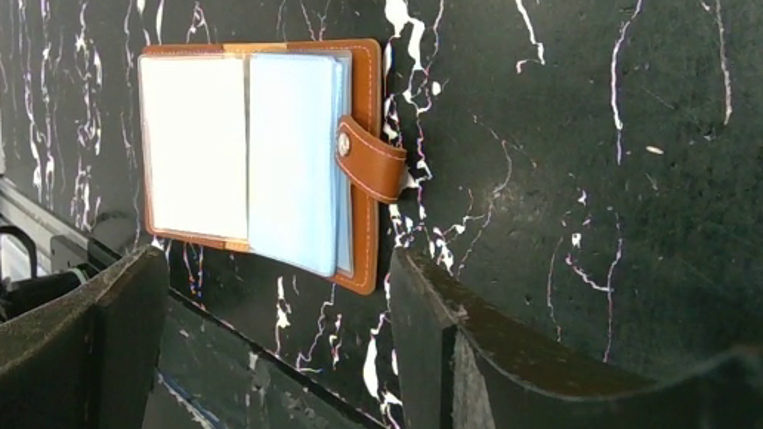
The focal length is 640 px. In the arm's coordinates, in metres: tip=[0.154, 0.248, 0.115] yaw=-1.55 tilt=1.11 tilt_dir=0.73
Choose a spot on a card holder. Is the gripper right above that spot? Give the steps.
Card holder: pixel (368, 160)
Spot straight below the gripper: (525, 213)
Offset right in the picture ≈ -0.057 m
Offset up in the picture ≈ 0.015 m
Picture right, in the arm's axes = (cos(yaw), sin(yaw)) = (cos(-1.55), sin(-1.55)) = (0.021, -1.000)
Picture up, in the arm's axes = (-sin(yaw), cos(yaw)) = (1.000, 0.021)
Move = offset right × picture right + offset up × picture up = -0.057 × (0.021, -1.000) + 0.015 × (1.000, 0.021) = (0.014, 0.057) m
Goal = tip + move = (0.154, 0.248) + (0.014, 0.057) = (0.168, 0.305) m
Length of the move = √(0.014² + 0.057²) = 0.059 m
Lined up (within 0.02 m)? 0.059 ≥ 0.02, so no
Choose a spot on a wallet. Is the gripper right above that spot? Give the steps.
Wallet: pixel (272, 170)
Spot straight below the gripper: (525, 213)
Offset right in the picture ≈ -0.122 m
Offset up in the picture ≈ 0.006 m
Picture right, in the arm's axes = (cos(yaw), sin(yaw)) = (cos(-1.55), sin(-1.55)) = (0.021, -1.000)
Picture up, in the arm's axes = (-sin(yaw), cos(yaw)) = (1.000, 0.021)
Move = offset right × picture right + offset up × picture up = -0.122 × (0.021, -1.000) + 0.006 × (1.000, 0.021) = (0.003, 0.122) m
Goal = tip + move = (0.154, 0.248) + (0.003, 0.122) = (0.157, 0.370) m
Length of the move = √(0.003² + 0.122²) = 0.122 m
Lined up (within 0.02 m)? 0.122 ≥ 0.02, so no
